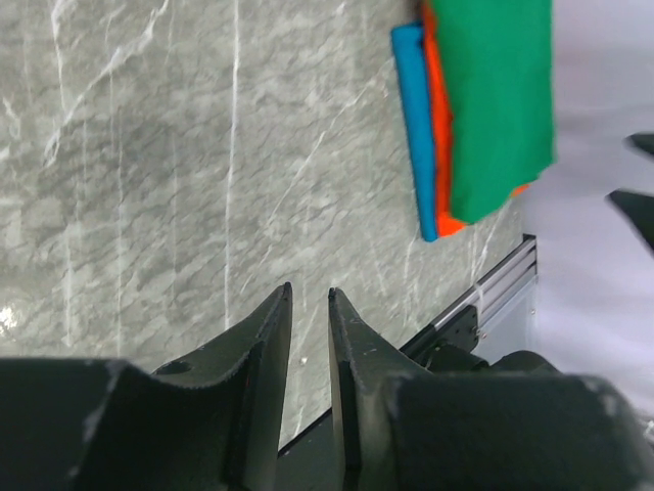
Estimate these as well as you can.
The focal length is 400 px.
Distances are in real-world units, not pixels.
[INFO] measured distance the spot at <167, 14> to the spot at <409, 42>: 8 inches
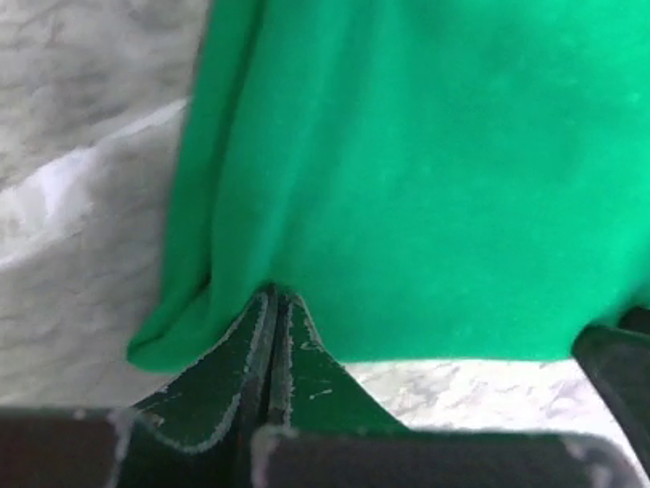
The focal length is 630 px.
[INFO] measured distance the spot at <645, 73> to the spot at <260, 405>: 6 inches
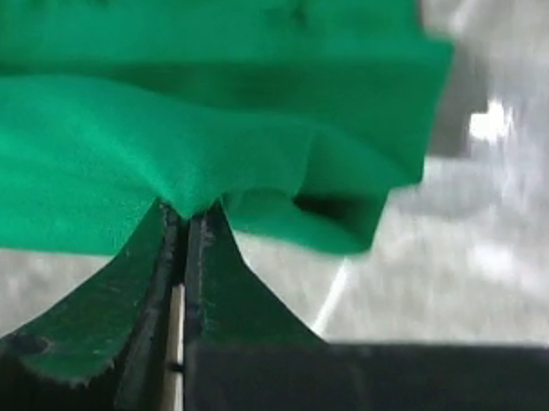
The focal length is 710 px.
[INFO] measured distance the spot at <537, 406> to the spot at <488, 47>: 8 inches
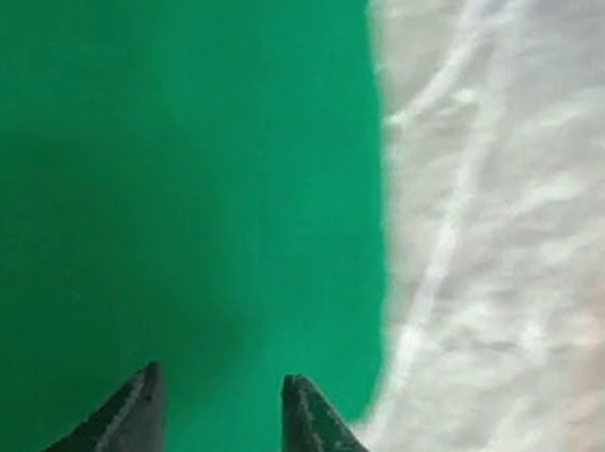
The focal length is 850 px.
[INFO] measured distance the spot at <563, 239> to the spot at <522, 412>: 3 inches
